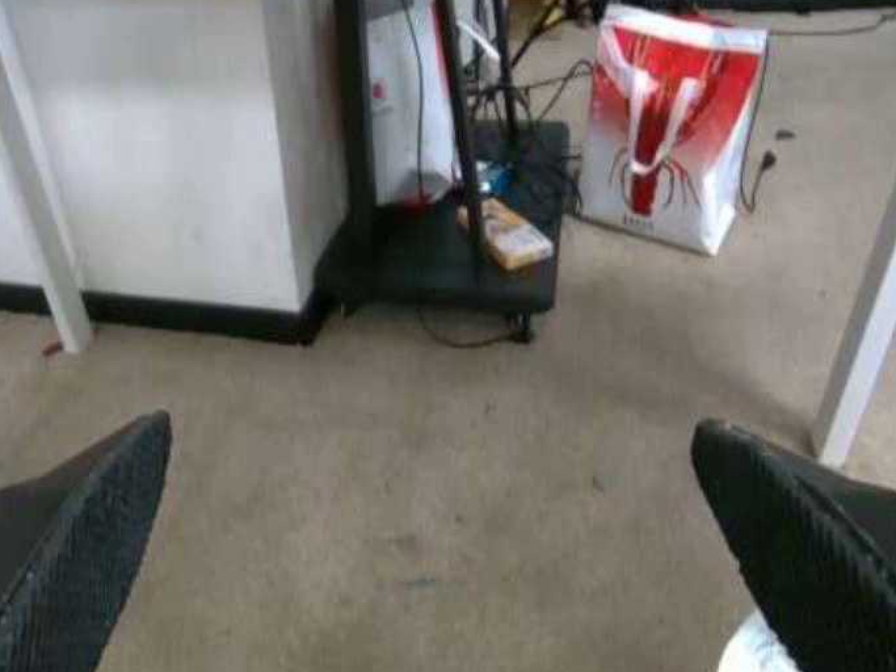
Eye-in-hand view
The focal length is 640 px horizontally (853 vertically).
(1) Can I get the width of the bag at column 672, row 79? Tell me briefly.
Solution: About 27 centimetres.
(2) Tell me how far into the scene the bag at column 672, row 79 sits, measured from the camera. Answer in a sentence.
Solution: That's 110 centimetres.
